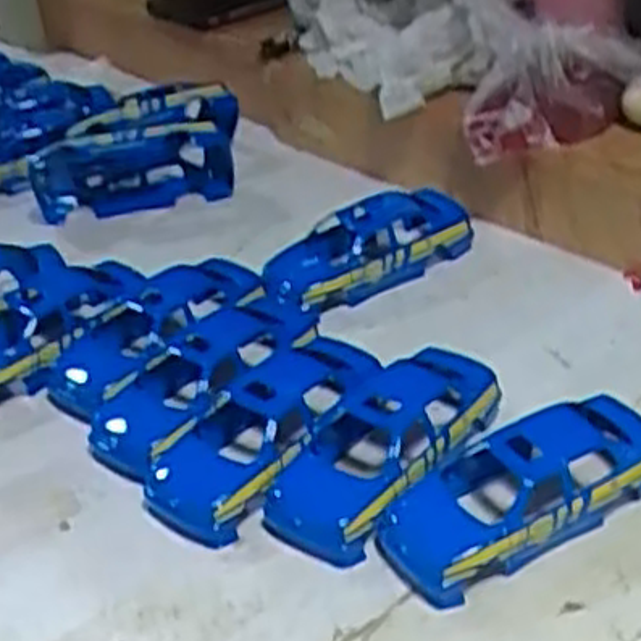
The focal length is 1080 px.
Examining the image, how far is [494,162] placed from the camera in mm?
630

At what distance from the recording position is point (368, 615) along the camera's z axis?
0.426m

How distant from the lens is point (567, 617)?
412 mm

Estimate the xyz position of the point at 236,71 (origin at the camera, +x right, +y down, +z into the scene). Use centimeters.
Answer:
(-6.3, -18.7, 83.8)

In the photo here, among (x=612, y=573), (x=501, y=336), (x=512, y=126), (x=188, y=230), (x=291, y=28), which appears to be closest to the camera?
(x=612, y=573)

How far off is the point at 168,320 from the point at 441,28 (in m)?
0.242

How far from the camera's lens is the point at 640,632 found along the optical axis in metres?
0.399

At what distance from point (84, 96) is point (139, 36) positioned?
9.7cm

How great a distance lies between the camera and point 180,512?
0.471 meters

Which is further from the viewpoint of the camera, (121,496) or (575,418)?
(121,496)

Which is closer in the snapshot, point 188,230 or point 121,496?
point 121,496

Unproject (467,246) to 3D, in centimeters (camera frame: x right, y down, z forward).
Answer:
(8.7, -4.4, 64.0)

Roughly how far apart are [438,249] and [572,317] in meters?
0.097

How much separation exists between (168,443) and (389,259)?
186 mm

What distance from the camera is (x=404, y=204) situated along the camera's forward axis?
2.071ft

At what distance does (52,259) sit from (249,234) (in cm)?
12.7

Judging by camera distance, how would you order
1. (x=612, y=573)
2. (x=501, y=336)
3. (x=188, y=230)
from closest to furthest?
(x=612, y=573) → (x=501, y=336) → (x=188, y=230)

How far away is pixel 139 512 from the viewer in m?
0.494

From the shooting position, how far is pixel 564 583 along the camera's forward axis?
1.395 ft

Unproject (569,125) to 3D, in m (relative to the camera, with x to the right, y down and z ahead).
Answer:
(0.140, -0.110, 0.612)

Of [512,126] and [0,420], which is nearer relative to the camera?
[0,420]

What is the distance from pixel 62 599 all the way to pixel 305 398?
0.147 meters

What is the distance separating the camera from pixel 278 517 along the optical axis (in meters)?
0.464
